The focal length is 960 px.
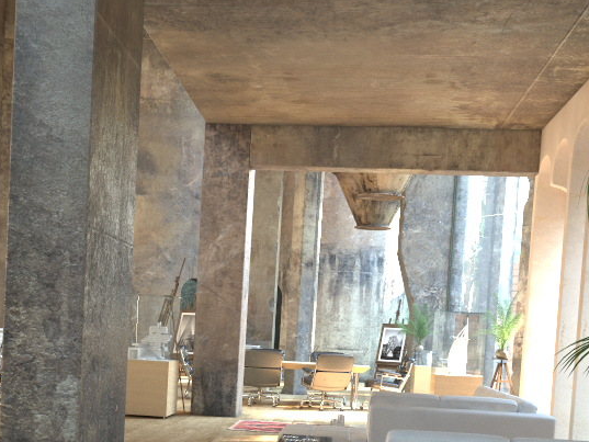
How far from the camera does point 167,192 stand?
26840mm

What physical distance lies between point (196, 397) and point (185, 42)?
198 inches

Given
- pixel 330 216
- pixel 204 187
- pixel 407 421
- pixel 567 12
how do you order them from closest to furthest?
pixel 407 421
pixel 567 12
pixel 204 187
pixel 330 216

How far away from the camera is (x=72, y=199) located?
5.16 metres

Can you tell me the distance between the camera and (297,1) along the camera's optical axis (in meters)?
8.40

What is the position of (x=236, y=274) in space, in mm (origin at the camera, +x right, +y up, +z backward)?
(-765, -703, -12802)

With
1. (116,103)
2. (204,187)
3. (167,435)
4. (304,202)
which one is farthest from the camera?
(304,202)

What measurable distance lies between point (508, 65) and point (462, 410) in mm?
4106

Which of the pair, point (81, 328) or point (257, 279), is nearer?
point (81, 328)

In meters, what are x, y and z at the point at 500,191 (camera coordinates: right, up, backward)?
(5.85, 0.76, -28.82)

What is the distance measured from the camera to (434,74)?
410 inches

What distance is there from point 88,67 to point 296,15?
379cm

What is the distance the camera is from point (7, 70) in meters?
27.6

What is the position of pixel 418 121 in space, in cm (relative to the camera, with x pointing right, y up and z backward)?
(151, 119, -1253)

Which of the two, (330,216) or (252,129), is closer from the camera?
(252,129)

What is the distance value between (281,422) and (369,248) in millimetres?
14503

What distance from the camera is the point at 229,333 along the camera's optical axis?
1271 cm

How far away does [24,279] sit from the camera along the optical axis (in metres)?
5.13

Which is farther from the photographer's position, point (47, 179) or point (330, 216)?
point (330, 216)

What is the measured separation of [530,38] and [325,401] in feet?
24.3

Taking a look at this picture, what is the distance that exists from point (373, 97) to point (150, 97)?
648 inches

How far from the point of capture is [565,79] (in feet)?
34.4

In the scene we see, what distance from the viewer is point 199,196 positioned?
89.5ft
